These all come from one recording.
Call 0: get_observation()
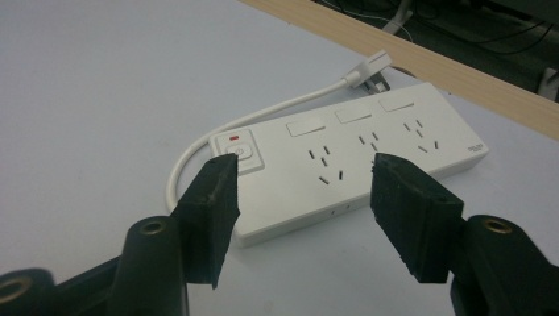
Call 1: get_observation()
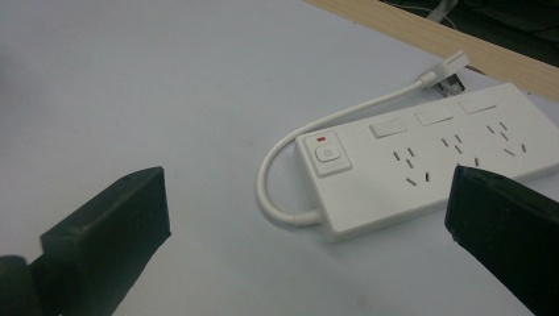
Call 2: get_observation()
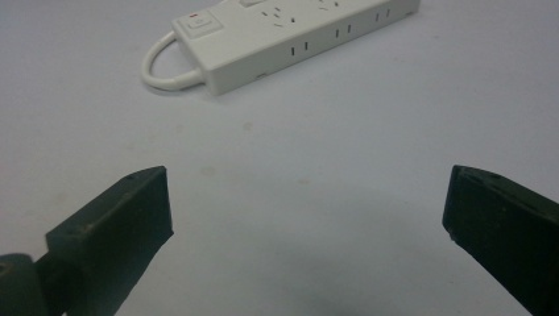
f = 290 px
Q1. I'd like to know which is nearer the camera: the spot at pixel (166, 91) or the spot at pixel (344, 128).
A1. The spot at pixel (344, 128)

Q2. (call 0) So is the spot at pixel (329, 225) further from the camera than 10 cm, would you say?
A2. Yes

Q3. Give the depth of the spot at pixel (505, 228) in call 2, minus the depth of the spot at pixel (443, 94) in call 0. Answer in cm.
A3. -22.1 cm

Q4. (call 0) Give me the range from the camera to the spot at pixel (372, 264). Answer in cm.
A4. 20.0 cm

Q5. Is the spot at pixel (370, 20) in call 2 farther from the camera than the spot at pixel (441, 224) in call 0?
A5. Yes

